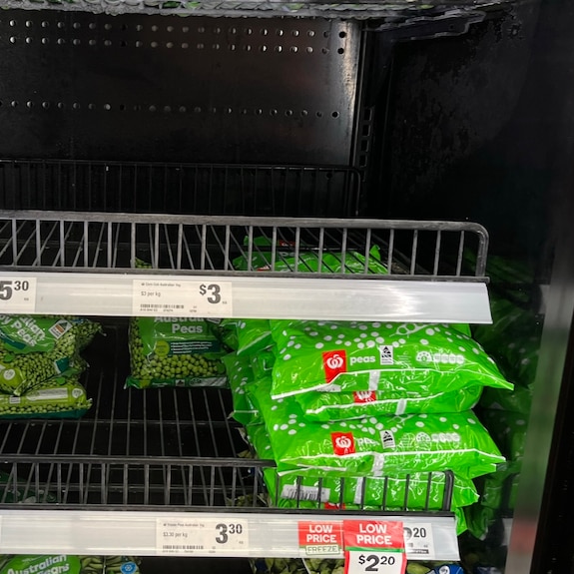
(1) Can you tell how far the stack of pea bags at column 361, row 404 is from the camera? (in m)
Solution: Approximately 1.065 meters.
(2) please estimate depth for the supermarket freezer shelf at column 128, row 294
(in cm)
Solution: Approximately 96.0 centimeters.
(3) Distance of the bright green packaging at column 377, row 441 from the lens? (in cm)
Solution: Approximately 105.8 centimeters.
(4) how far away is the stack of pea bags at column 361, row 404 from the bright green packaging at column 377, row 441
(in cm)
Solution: Approximately 4.1 centimeters.
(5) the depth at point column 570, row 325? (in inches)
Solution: Approximately 36.4 inches.
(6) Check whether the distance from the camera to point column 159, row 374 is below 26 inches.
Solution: No.
